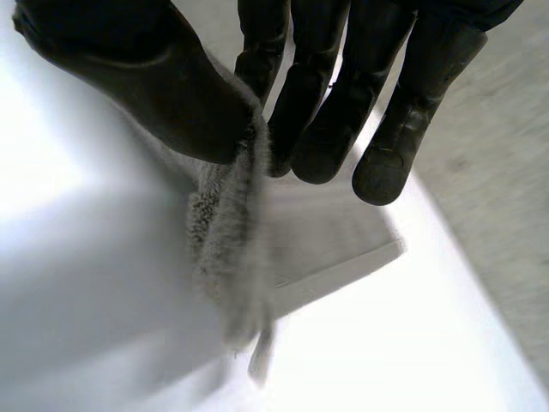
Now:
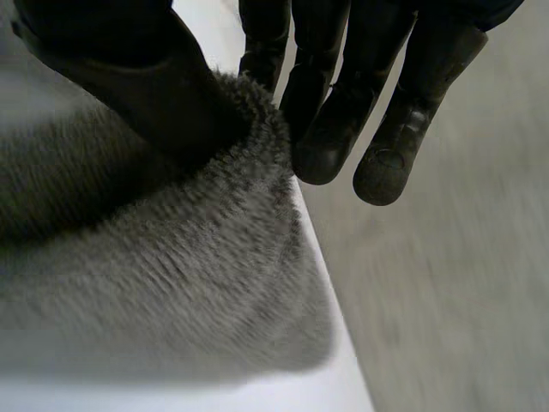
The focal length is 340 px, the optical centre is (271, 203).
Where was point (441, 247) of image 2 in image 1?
[498, 65]
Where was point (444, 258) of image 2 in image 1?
[503, 75]
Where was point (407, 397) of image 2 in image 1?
[481, 217]
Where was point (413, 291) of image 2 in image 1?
[473, 118]
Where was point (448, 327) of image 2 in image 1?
[515, 142]
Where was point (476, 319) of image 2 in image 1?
[545, 125]
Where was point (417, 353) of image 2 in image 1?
[486, 175]
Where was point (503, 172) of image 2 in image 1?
out of view
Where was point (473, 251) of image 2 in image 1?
[536, 57]
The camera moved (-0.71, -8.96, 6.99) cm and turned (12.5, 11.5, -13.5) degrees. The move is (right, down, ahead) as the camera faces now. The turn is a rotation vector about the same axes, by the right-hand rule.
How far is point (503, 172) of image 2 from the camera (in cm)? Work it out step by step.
Same point in image 1: out of view, so can't triangulate
Depth ≈ 53.1 cm
